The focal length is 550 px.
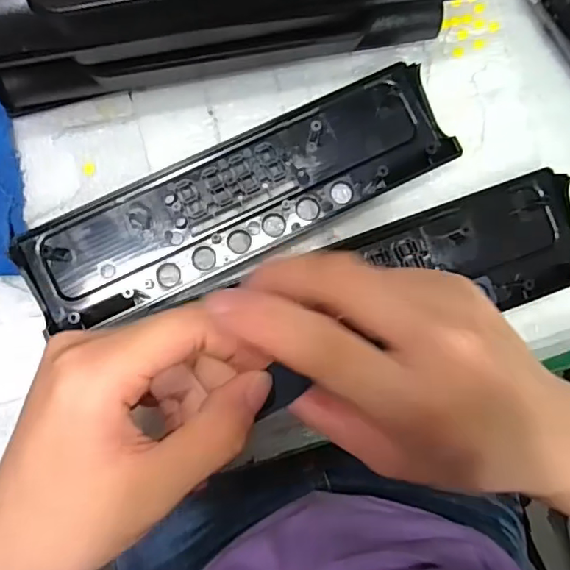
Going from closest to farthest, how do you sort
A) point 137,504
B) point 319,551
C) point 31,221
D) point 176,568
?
1. point 137,504
2. point 31,221
3. point 319,551
4. point 176,568

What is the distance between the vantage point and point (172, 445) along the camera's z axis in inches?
7.37

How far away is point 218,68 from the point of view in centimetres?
33.1

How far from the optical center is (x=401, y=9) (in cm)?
30.5

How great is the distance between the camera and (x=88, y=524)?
178 millimetres

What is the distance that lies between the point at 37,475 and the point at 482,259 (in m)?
0.26

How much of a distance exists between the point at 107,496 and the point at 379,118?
250 millimetres

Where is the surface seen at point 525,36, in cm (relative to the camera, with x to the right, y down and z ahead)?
(14.6, -15.1, 33.1)

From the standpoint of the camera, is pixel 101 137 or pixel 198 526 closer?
pixel 101 137

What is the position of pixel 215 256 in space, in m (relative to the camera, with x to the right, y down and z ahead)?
(-0.039, -0.016, 0.315)

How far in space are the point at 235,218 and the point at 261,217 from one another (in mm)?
15

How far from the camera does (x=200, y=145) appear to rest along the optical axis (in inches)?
12.75

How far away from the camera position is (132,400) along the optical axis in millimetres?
186

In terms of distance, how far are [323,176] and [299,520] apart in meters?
0.26

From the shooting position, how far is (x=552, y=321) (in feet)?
1.08

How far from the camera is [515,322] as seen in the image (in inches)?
12.92

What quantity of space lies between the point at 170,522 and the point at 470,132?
401mm

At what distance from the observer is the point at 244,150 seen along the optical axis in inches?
12.53

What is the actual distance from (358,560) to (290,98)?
310mm

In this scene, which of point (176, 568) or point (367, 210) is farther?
point (176, 568)

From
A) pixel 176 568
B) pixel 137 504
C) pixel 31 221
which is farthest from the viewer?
pixel 176 568

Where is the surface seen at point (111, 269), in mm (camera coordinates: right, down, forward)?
(-97, -9, 313)

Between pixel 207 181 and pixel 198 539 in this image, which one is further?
pixel 198 539
